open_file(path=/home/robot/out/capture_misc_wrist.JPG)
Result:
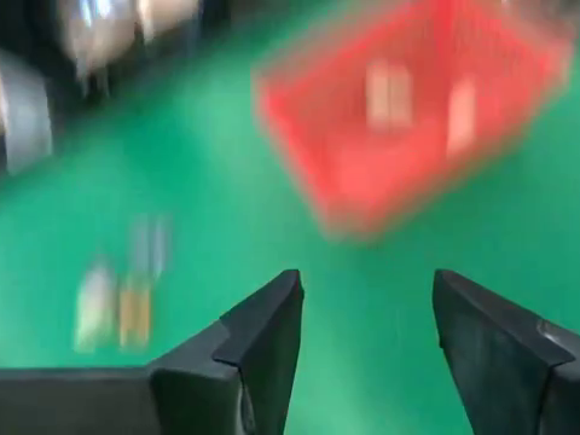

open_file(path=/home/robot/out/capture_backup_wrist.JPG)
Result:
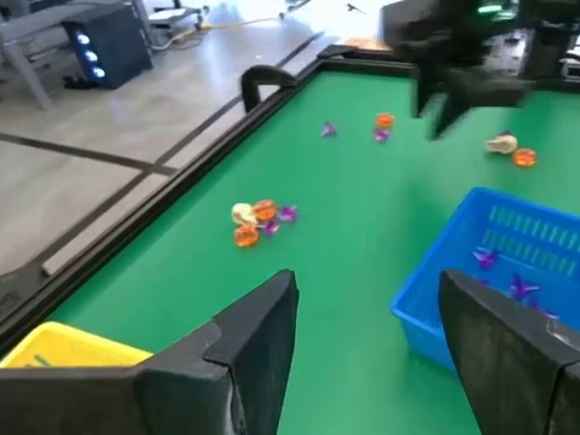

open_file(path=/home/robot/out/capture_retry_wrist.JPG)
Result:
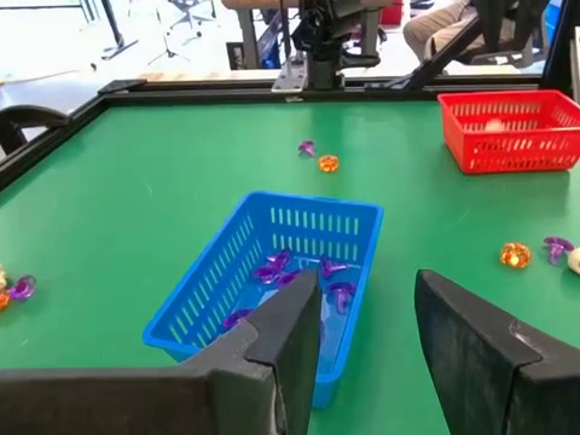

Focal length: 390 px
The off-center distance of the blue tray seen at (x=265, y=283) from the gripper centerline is 6.3 cm to the left.
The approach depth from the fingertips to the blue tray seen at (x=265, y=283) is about 17.9 cm.
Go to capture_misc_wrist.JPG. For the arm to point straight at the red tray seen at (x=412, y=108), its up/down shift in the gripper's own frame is 3.6 cm up.
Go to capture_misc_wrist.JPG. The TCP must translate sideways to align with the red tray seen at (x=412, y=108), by 4.4 cm to the right.
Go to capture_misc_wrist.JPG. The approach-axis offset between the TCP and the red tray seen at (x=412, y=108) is 17.7 cm.
